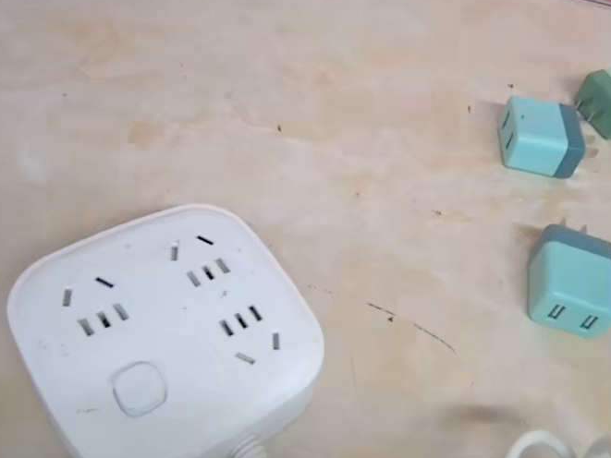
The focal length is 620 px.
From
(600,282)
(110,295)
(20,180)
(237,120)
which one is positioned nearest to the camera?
(110,295)

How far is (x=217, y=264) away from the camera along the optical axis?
266 mm

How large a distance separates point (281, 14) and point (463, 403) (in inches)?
10.82

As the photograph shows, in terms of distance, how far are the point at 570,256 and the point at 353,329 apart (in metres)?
0.117

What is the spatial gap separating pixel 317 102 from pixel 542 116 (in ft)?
0.447

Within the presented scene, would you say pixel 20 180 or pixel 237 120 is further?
pixel 237 120

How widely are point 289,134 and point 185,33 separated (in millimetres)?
96

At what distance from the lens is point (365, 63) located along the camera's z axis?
1.370ft

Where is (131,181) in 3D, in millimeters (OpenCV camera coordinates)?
(-81, -20, 329)

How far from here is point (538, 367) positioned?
0.290m

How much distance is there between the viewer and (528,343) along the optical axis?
29.8 cm

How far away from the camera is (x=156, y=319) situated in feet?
0.812

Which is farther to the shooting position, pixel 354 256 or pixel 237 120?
pixel 237 120

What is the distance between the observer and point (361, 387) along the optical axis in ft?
0.896

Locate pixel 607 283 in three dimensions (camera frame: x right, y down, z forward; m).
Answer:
(0.155, 0.026, 0.296)

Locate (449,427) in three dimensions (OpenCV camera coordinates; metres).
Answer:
(0.065, 0.083, 0.265)

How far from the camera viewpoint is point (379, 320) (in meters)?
0.295

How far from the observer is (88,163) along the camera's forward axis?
33.2cm

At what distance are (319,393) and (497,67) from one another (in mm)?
276

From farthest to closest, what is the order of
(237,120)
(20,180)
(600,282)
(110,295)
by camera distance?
(237,120), (20,180), (600,282), (110,295)

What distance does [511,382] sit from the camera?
283 millimetres

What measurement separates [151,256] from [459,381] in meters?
0.144
